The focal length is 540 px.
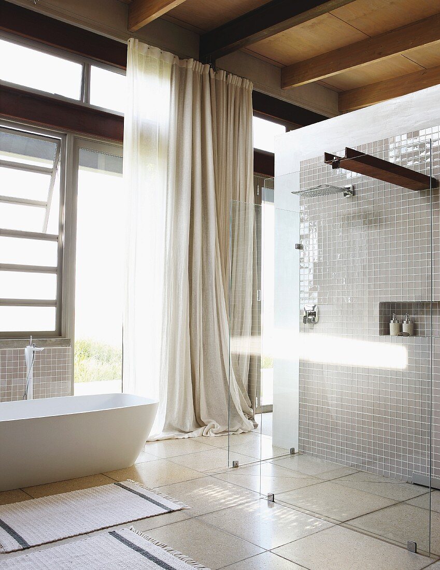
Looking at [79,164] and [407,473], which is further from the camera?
[79,164]

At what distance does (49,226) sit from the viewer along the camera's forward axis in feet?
14.5

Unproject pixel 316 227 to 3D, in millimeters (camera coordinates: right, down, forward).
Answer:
(564, -336, 3143)

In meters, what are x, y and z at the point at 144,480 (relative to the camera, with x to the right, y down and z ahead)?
(-0.48, 1.25, 3.44)

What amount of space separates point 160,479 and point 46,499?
739mm

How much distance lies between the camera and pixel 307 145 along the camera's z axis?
167 inches

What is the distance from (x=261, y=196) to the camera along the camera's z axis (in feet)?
11.9

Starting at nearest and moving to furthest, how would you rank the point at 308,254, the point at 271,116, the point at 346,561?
the point at 346,561
the point at 308,254
the point at 271,116

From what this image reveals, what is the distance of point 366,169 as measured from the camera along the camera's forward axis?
2.81m

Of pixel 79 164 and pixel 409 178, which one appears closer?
pixel 409 178

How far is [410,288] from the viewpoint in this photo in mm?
2697

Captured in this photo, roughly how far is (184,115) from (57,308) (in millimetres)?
2075

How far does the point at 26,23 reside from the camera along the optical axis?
4.17 metres

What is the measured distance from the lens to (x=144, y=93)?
184 inches

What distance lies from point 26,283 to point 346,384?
8.77ft

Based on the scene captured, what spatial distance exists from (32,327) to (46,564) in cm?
230

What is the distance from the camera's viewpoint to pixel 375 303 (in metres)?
2.81

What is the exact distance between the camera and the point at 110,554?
2.40 meters

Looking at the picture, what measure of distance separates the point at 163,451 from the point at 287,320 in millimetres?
1598

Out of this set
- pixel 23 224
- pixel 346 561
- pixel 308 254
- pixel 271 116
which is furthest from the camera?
pixel 271 116

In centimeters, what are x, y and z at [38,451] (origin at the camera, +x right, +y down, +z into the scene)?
(-108, 99, 321)

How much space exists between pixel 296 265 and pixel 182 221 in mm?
1785

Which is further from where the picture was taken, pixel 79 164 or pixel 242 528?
pixel 79 164
